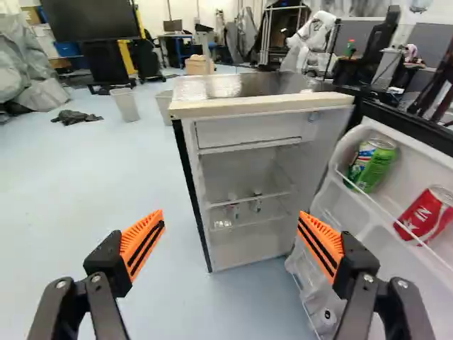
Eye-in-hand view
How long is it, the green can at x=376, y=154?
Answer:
10.8cm
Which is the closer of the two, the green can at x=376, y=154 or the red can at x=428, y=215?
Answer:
the red can
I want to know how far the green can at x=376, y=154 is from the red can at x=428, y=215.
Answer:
13.1cm
